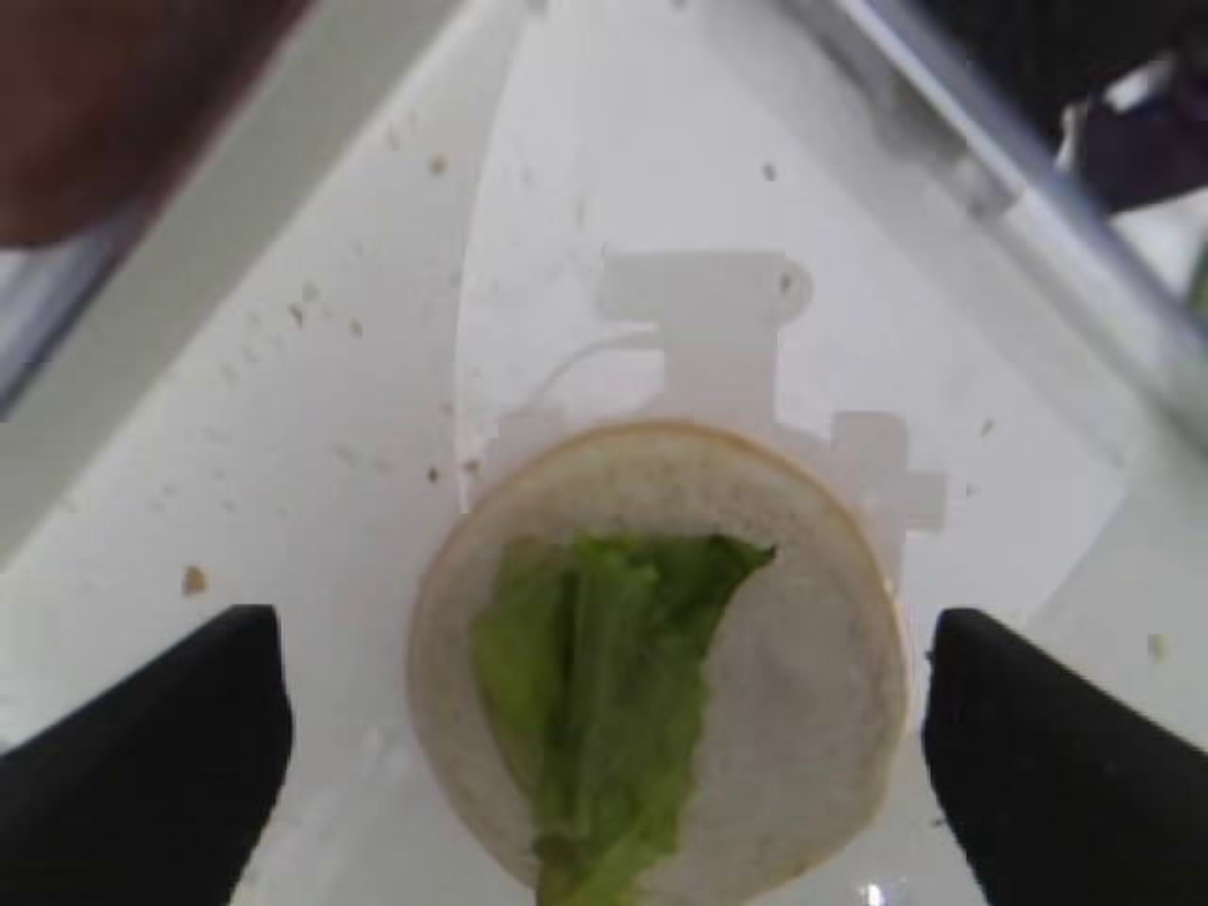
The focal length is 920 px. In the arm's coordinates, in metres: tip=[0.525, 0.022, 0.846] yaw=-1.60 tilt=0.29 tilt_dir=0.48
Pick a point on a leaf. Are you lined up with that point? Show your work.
Leaf: pixel (601, 704)
Spot straight below the gripper: (632, 609)
Gap right in the image ≈ -0.005 m
Gap up in the image ≈ -0.018 m
Image right, in the arm's axes = (cos(yaw), sin(yaw)) = (cos(-1.60), sin(-1.60)) = (-0.029, -1.000)
Image up, in the arm's axes = (-sin(yaw), cos(yaw)) = (1.000, -0.029)
Move = gap right × image right + gap up × image up = -0.005 × (-0.029, -1.000) + (-0.018) × (1.000, -0.029) = (-0.018, 0.006) m
Target = tip + move = (0.525, 0.022) + (-0.018, 0.006) = (0.507, 0.028) m
Distance to move = √((-0.018)² + 0.006²) = 0.019 m
Lined up (within 0.02 m)? 0.019 < 0.02, so yes
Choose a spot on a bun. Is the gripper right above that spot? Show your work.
Bun: pixel (812, 661)
Spot straight below the gripper: (632, 609)
Gap right in the image ≈ 0.031 m
Gap up in the image ≈ -0.018 m
Image right, in the arm's axes = (cos(yaw), sin(yaw)) = (cos(-1.60), sin(-1.60)) = (-0.029, -1.000)
Image up, in the arm's axes = (-sin(yaw), cos(yaw)) = (1.000, -0.029)
Move = gap right × image right + gap up × image up = 0.031 × (-0.029, -1.000) + (-0.018) × (1.000, -0.029) = (-0.019, -0.030) m
Target = tip + move = (0.525, 0.022) + (-0.019, -0.030) = (0.506, -0.008) m
Distance to move = √((-0.019)² + (-0.030)²) = 0.036 m
Lined up (within 0.02 m)? 0.036 ≥ 0.02, so no
